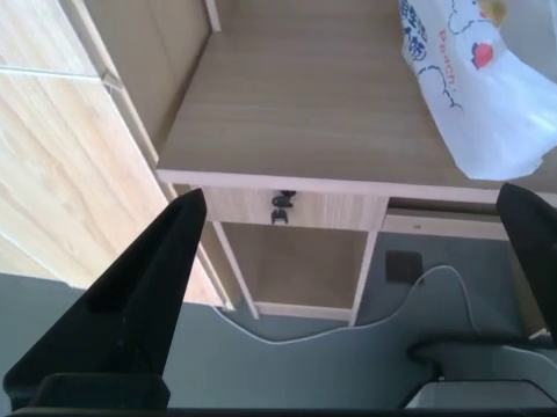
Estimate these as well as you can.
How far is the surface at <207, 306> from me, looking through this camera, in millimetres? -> 1114
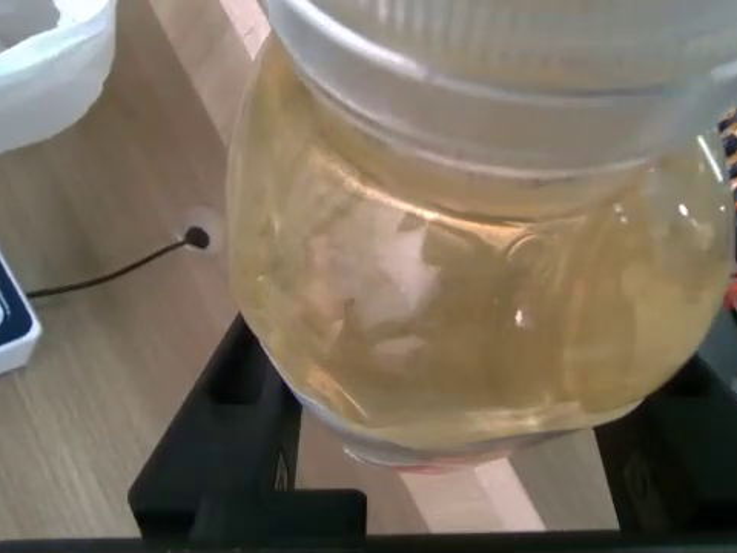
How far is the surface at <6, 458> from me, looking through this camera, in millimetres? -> 329
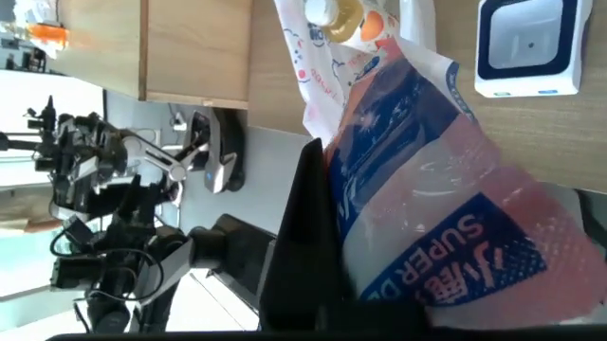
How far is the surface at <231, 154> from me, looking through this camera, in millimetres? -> 1943
